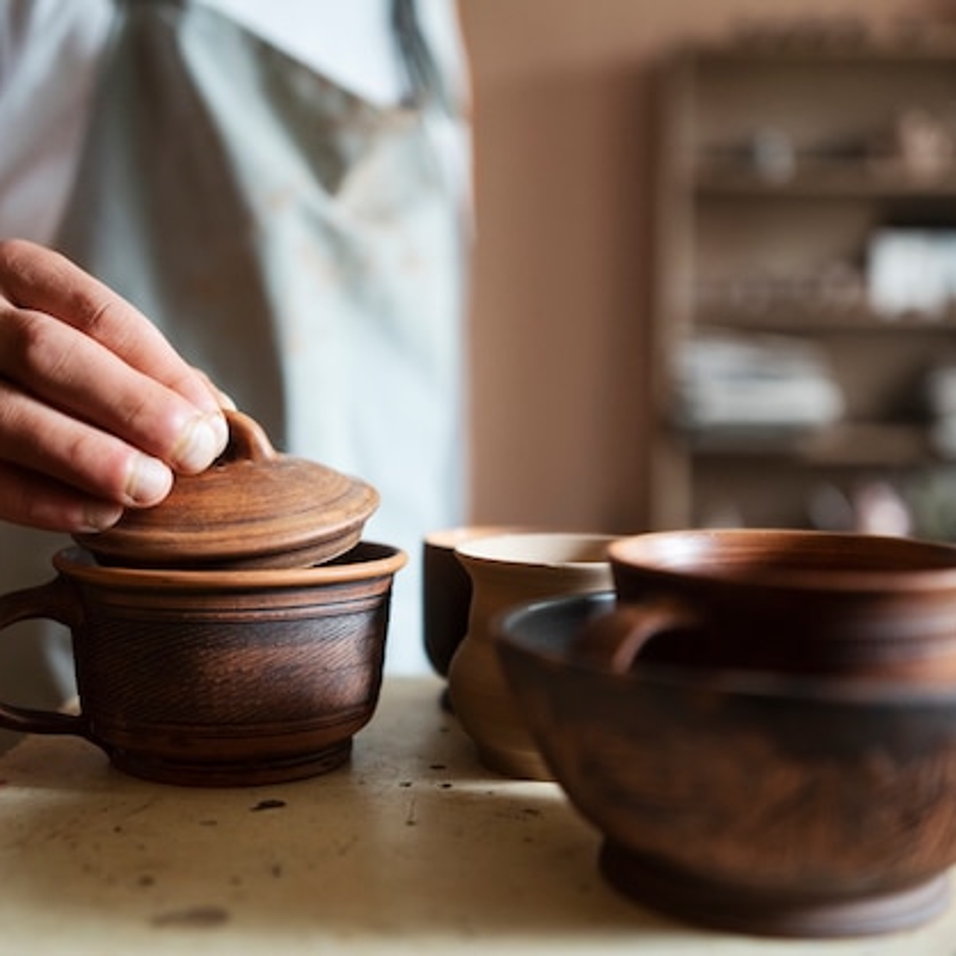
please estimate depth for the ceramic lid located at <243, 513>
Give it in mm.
693 mm.
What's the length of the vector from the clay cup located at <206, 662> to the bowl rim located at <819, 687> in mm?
219 mm.
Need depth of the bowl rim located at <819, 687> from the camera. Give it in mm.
570 mm.
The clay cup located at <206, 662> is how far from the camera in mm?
688 mm.
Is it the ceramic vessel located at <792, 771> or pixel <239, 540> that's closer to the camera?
The ceramic vessel located at <792, 771>.
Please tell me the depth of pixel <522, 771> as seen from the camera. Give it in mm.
716 mm.
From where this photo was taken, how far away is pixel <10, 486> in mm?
708 mm.
